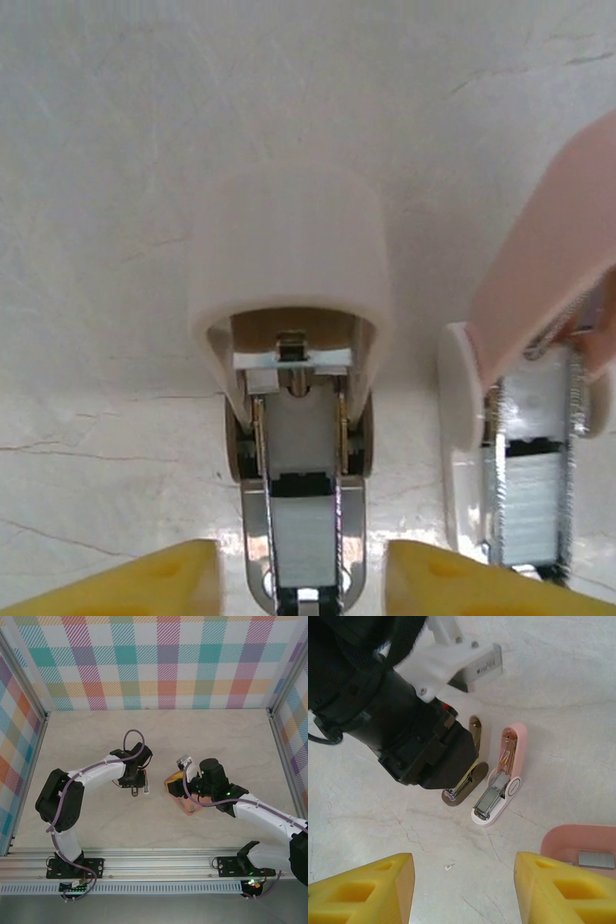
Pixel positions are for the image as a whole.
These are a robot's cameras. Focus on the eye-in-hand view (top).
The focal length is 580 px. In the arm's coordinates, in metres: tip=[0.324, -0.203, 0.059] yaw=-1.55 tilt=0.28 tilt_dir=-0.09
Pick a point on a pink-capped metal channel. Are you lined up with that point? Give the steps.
Pink-capped metal channel: at (297, 468)
Going straight down, the gripper lands at: (299, 514)
Gap right in the image ≈ 0.000 m
Gap up in the image ≈ 0.009 m
Image right, in the arm's axes = (cos(yaw), sin(yaw)) = (cos(-1.55), sin(-1.55)) = (0.021, -1.000)
Image up, in the arm's axes = (-sin(yaw), cos(yaw)) = (1.000, 0.021)
Move = gap right · image right + gap up · image up = 0.000 · (0.021, -1.000) + 0.009 · (1.000, 0.021) = (0.009, 0.000) m
Target = tip + move = (0.324, -0.203) + (0.009, 0.000) = (0.333, -0.203) m
Length of the move = √(0.009² + 0.000²) = 0.009 m
Lined up (within 0.02 m)? 0.009 < 0.02, so yes
